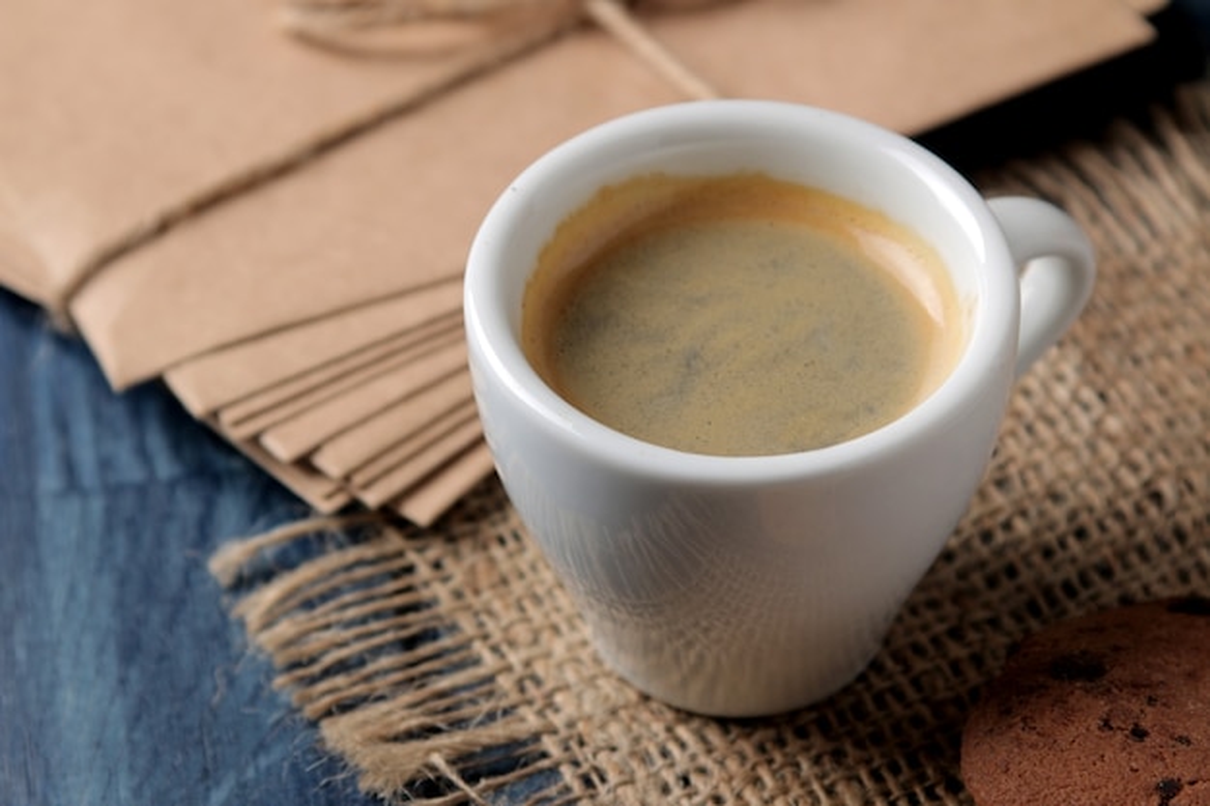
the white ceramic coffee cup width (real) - 6.4 cm
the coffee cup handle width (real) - 0.9 cm
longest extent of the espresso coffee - 5.2 cm
